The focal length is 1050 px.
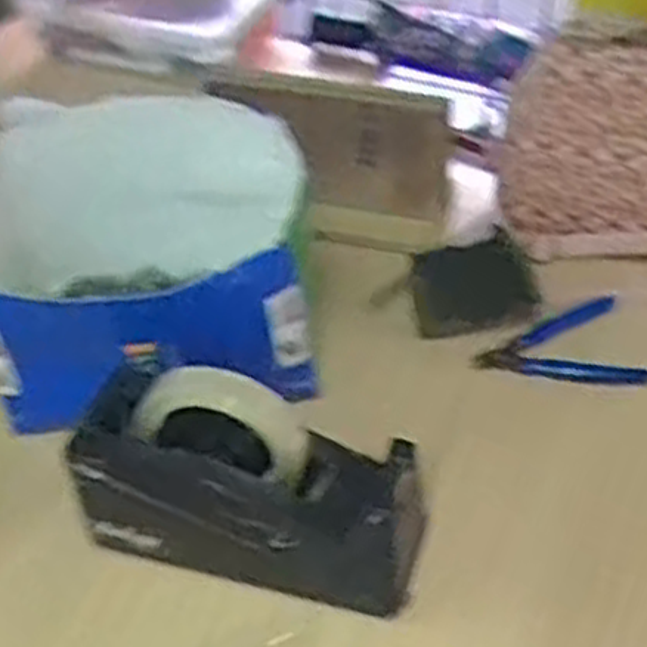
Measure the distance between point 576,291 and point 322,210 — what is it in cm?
21.8

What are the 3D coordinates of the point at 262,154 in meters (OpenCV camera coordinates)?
(-0.046, -0.127, 0.806)

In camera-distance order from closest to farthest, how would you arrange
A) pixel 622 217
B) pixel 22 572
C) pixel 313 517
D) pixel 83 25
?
pixel 313 517 → pixel 22 572 → pixel 622 217 → pixel 83 25

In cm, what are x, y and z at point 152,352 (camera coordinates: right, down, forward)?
(-10.9, 1.9, 67.7)

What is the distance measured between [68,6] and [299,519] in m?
0.714

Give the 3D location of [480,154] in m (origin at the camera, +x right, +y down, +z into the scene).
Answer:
(0.144, -0.154, 0.969)

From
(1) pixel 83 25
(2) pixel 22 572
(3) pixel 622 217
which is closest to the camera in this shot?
(2) pixel 22 572

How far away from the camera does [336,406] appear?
754 millimetres

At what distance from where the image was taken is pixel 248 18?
46.03 inches

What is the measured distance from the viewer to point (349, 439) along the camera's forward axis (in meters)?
0.741

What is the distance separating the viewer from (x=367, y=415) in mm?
752

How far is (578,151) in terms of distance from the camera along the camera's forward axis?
0.834m

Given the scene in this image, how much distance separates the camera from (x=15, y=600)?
0.661 m

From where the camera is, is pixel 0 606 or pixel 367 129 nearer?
pixel 0 606

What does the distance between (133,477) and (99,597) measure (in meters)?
0.098

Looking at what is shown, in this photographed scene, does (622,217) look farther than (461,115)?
No

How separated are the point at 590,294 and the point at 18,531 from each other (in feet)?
1.518

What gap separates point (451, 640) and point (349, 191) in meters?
0.412

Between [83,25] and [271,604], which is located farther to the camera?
[83,25]

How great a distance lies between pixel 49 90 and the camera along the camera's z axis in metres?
1.308

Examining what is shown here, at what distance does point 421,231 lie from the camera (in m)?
0.914

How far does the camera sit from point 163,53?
3.564 feet

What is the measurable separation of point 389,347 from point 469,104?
1.314ft
